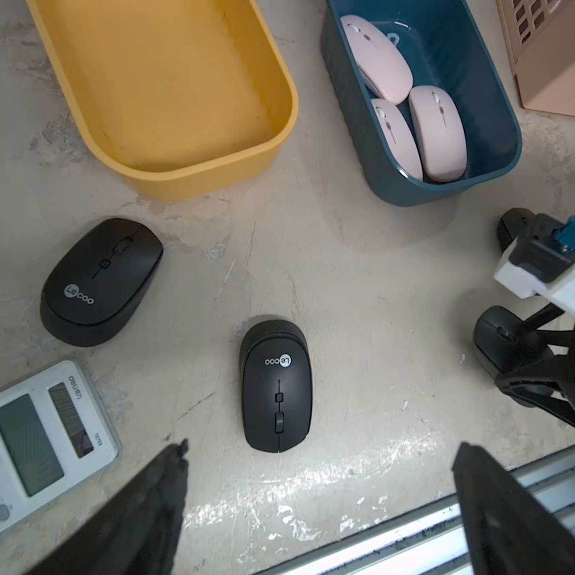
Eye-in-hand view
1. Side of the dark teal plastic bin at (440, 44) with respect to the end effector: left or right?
right
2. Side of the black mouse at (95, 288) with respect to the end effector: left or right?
left
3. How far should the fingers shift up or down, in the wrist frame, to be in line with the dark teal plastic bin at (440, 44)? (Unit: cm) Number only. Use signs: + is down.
-15.0
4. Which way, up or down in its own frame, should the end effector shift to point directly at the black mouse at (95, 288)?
down
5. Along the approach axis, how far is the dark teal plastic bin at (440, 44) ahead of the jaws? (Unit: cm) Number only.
40.2
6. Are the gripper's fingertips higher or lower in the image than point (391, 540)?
higher
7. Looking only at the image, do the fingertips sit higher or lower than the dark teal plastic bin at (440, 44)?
lower
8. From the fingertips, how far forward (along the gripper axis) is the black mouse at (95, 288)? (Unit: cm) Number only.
14.4
